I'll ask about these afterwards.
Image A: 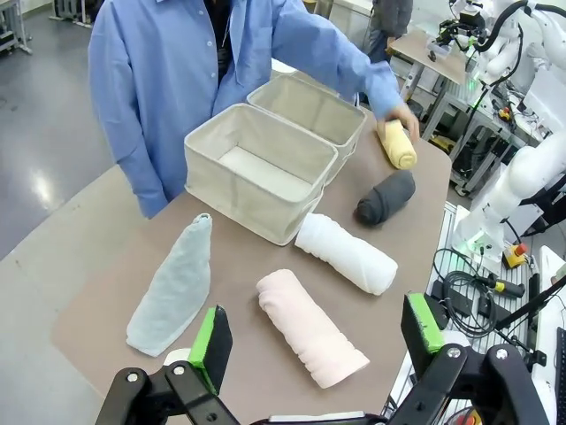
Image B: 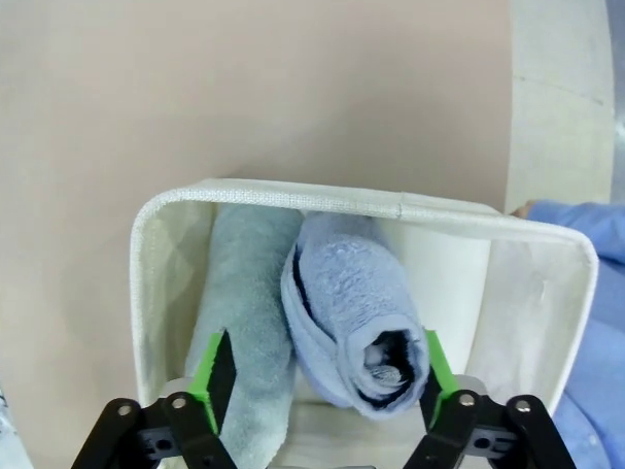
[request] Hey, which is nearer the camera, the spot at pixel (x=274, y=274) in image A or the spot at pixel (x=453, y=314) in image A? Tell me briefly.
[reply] The spot at pixel (x=274, y=274) in image A, it seems.
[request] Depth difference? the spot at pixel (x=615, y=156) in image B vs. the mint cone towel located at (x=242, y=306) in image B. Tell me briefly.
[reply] By about 94.9cm.
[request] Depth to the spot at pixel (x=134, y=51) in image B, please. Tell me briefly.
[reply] Close to 29.5cm.
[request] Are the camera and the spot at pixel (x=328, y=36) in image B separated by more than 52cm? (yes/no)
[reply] No.
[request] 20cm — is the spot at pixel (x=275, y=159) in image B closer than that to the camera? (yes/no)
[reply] No.
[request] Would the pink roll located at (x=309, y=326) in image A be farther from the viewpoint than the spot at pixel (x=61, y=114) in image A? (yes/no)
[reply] No.
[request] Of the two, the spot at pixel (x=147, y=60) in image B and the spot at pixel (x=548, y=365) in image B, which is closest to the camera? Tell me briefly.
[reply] The spot at pixel (x=548, y=365) in image B, I think.
